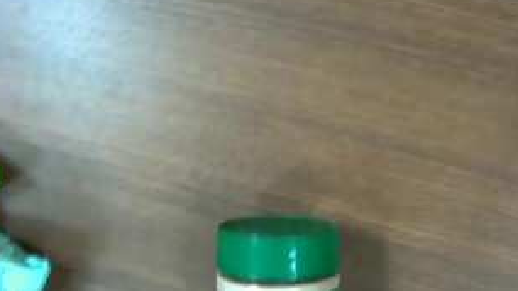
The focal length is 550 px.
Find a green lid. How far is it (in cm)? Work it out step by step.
Location: (275, 247)
Edge pixels: (217, 247), (337, 247)
Size in the image = 337 - 217 = 120 px
Actual size ~ 6.2 cm
Depth = focal length * actual size / size in the image = 550 * 6.2 / 120 = 28.4 cm
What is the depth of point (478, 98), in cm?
31.5
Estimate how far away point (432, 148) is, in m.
0.320
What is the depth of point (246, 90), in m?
0.337
